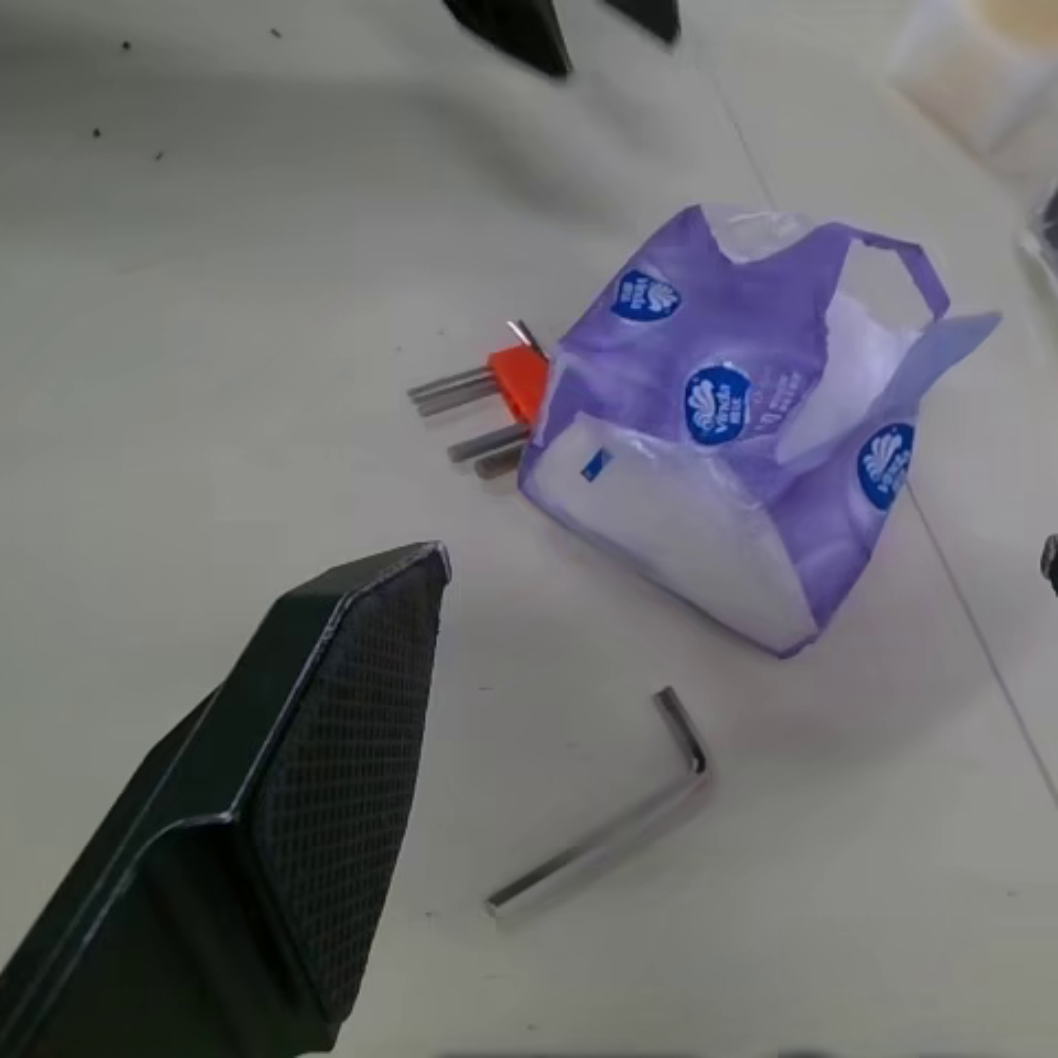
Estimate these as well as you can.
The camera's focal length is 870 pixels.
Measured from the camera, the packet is 21.8 cm away.
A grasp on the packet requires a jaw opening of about 10.0 cm.
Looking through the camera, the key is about 20.4 cm away.
